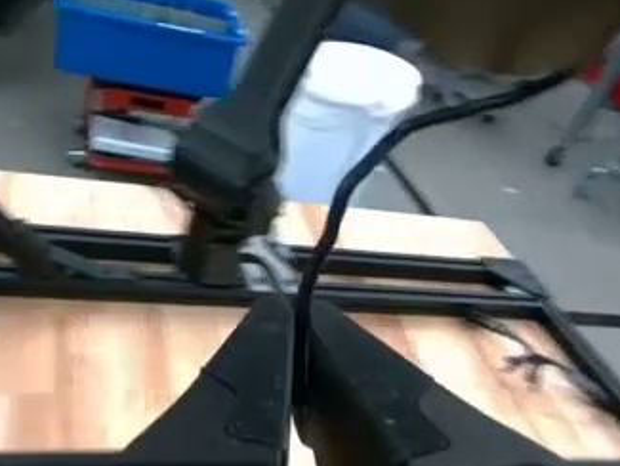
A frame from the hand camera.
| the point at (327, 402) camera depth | 85 millimetres |
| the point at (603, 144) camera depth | 3485 millimetres |
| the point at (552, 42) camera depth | 71 millimetres |
